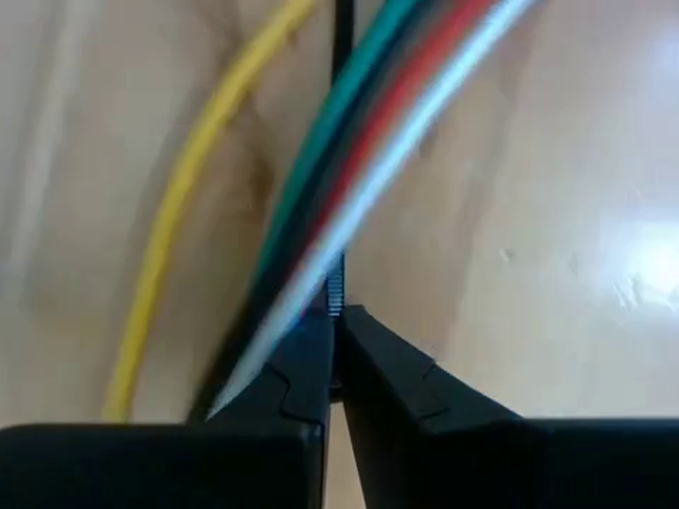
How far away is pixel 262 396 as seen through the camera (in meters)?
0.063

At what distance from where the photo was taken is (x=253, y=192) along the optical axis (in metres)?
0.085

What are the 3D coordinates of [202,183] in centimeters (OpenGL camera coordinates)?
(-2.5, 1.3, -8.3)

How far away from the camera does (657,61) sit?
9.9 centimetres

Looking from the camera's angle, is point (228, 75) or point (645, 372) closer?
point (228, 75)

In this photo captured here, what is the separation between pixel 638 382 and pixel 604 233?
38 mm

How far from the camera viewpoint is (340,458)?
0.322 feet

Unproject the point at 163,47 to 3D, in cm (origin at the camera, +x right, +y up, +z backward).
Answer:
(-3.0, 3.6, -7.6)

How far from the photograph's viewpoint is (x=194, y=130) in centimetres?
8.0

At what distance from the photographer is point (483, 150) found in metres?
0.094

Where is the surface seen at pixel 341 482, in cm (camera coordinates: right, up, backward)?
(0.0, -4.9, -9.9)

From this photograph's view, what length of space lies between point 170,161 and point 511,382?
8.5 cm

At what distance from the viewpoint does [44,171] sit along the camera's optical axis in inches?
2.94

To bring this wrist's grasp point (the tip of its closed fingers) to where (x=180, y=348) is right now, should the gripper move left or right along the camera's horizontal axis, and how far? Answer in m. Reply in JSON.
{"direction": "left", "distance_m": 0.034}

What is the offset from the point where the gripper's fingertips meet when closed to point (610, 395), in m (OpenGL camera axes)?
(0.061, -0.015, -0.001)

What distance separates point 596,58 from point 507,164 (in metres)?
0.028

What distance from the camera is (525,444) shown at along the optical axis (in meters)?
0.036

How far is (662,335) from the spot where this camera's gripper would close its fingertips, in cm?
7.3

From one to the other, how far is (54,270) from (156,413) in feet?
0.113

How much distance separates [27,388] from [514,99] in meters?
0.109

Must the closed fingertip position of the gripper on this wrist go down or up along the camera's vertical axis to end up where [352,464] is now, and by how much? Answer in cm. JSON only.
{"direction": "down", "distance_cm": 2.7}

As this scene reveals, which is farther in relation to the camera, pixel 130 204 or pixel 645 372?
pixel 645 372

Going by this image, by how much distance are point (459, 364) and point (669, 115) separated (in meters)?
0.069

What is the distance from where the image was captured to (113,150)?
7.7cm
